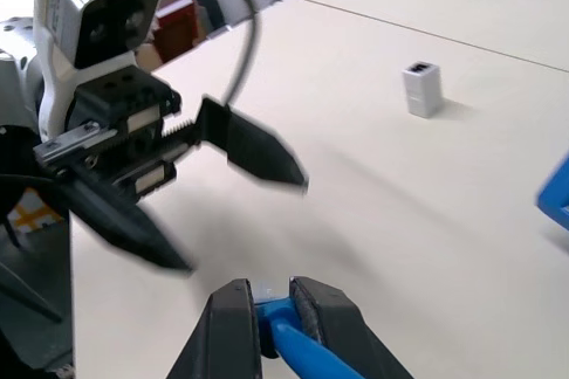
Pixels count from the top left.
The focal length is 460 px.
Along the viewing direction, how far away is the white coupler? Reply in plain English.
Somewhere near 0.322 m.
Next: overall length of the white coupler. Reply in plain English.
About 0.039 m.
